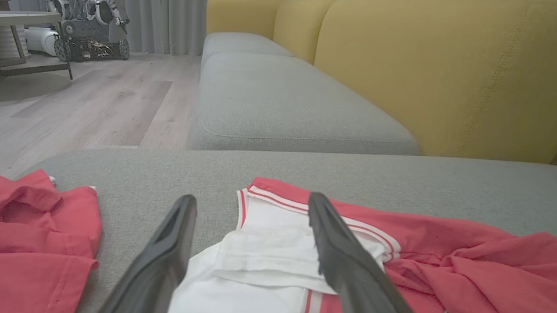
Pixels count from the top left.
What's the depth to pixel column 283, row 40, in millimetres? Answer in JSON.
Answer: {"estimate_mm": 2288}
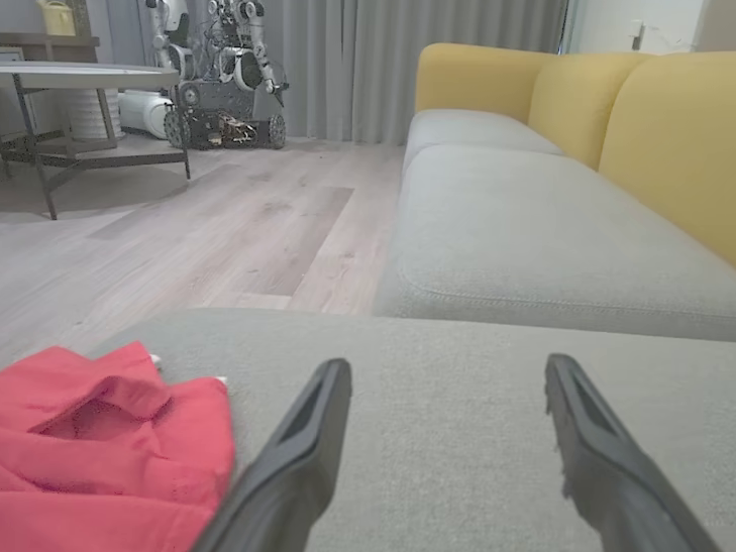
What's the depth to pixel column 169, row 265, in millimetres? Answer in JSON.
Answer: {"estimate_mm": 1515}
